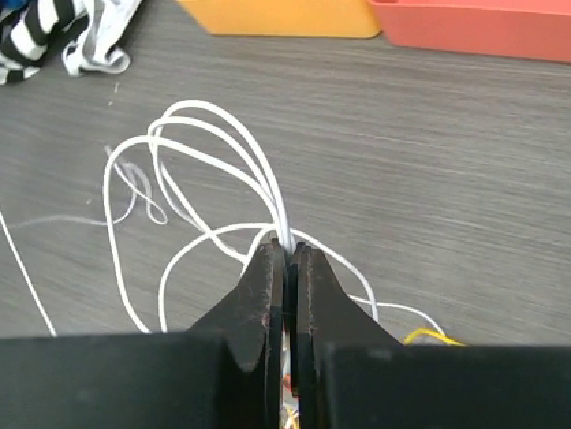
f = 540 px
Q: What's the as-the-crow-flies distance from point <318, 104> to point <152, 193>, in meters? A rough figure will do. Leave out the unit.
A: 0.17
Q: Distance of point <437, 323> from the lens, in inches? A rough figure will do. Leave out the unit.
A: 14
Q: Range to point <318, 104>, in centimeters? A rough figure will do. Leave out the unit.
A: 43
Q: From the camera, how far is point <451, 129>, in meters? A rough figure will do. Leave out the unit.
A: 0.38
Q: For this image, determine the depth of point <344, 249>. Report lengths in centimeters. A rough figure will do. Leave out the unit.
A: 39
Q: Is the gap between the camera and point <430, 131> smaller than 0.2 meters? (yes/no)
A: no
